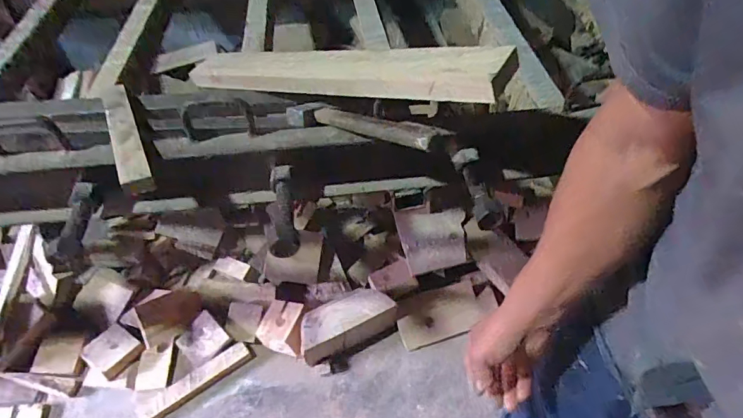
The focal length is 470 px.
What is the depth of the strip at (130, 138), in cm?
76.8
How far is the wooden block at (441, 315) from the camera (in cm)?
137.6
